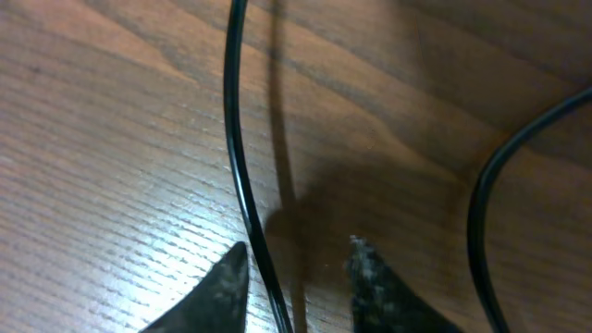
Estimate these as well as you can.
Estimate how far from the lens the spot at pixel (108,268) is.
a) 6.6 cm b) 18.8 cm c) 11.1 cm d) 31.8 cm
c
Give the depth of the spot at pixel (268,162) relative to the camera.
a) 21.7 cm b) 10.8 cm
b
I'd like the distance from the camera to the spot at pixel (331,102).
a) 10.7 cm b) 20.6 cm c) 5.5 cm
a
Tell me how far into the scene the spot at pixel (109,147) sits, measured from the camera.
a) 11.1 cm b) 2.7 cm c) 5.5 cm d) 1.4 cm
a
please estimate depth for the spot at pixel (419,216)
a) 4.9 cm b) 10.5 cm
b
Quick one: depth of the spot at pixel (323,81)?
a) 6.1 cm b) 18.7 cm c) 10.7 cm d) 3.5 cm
c
